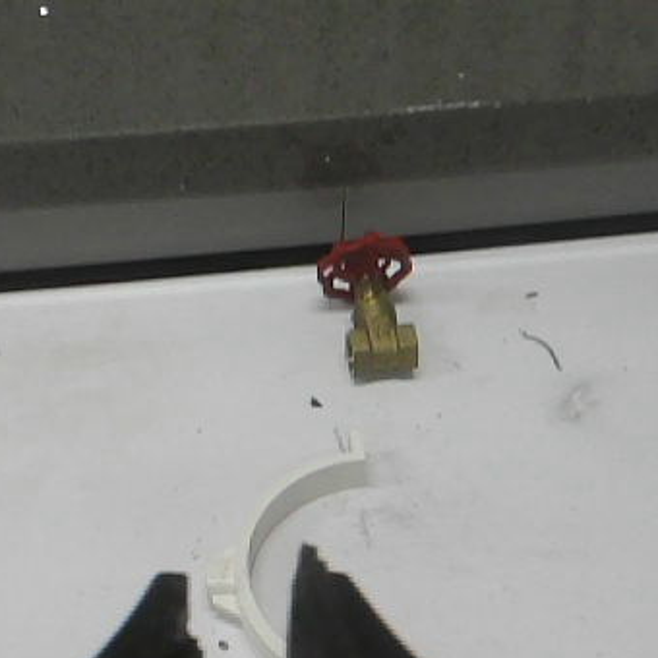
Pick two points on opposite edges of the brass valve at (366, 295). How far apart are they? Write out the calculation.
True size ≈ 7.3 cm
Endpoints: (362, 239), (373, 378)
Size in pixels = √((373 - 362)² + (378 - 239)²) = 139 px
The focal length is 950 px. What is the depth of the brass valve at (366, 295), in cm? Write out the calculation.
Distance from the camera = focal length · true size / size in pixels = 950 · 7.3 / 139 = 49.9 cm
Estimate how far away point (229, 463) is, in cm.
45.0
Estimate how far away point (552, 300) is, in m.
0.52
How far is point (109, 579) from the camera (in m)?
0.41
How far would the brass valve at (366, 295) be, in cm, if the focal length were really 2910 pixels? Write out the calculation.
Distance from the camera = focal length · true size / size in pixels = 2910 · 7.3 / 139 = 152.8 cm
